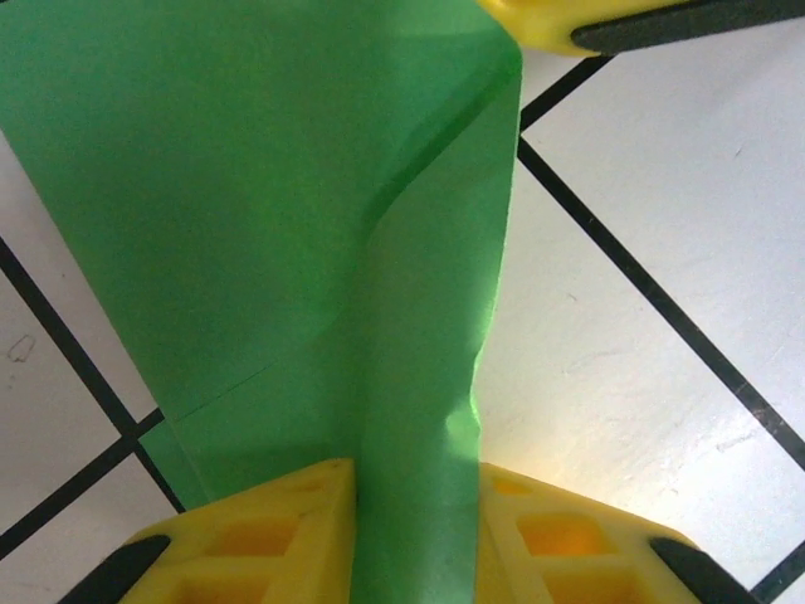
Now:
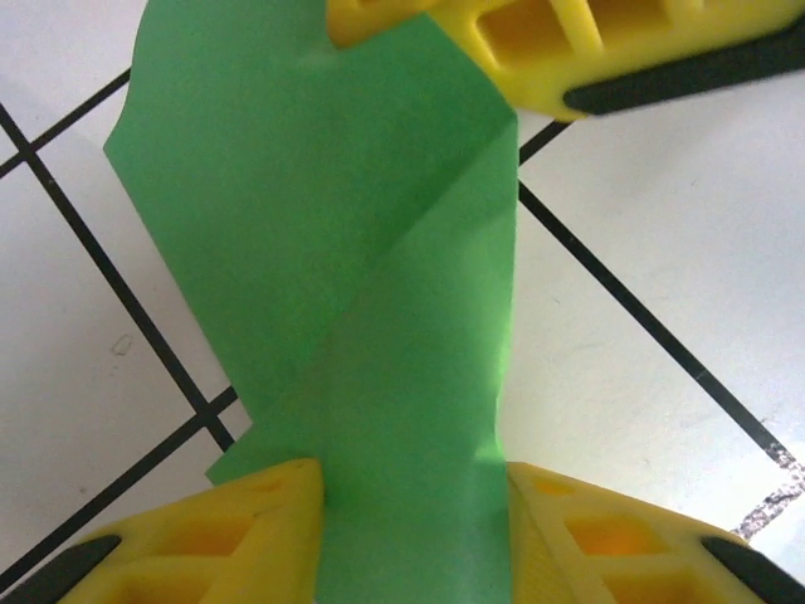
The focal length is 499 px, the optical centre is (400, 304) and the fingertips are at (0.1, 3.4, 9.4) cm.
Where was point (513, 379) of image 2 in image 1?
[521, 392]
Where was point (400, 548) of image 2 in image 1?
out of view
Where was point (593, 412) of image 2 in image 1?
[613, 433]
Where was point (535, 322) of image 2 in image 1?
[546, 323]
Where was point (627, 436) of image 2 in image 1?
[652, 462]
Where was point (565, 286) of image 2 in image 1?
[583, 278]
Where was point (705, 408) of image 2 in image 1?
[743, 428]
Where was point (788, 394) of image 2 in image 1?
out of view
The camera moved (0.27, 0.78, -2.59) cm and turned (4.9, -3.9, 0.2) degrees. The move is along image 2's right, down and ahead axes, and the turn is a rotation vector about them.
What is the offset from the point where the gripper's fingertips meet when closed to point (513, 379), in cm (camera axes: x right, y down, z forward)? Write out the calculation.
Match in image 1: (521, 392)
Lens distortion: small
Corrected for the turn = (521, 392) rotated by (-4.9, 3.9, -0.2) degrees = (561, 438)
Parallax in y = 438 - 379 = 59 px
Pixels from centre = 438 - 304 = 134 px
Depth = (focal length × move down - pixels from centre × move ahead) / parallax = (499 × 0.78 - 134 × (-2.59)) / 59 = (389.22 - (-347.06)) / 59 = 736.28 / 59 = 12.5 cm
Right of the camera = (x - centre x) × depth / focal length = (513 - 400) × 12.5 / 499 = 2.8 cm
Down from the camera = (y - centre y) × depth / focal length = (379 - 304) × 12.5 / 499 = 1.9 cm
Offset = (right, down, depth) - fingertips = (2.8, 1.9, 12.5) - (0.1, 3.4, 9.4) = (2.7, -1.5, 3.1) cm
If I closed now, would that point be between the fingertips? no
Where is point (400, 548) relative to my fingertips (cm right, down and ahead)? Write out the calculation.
Match in image 1: out of view, so can't triangulate
Depth ≈ 9.8 cm
Right of the camera = (x - centre x) × depth / focal length = (400 - 400) × 9.8 / 499 = 0.0 cm
Down from the camera = (y - centre y) × depth / focal length = (548 - 304) × 9.8 / 499 = 4.8 cm
Offset = (right, down, depth) - fingertips = (0.0, 4.8, 9.8) - (0.1, 3.4, 9.4) = (-0.1, 1.4, 0.4) cm
If I closed now, would that point be between the fingertips? maybe
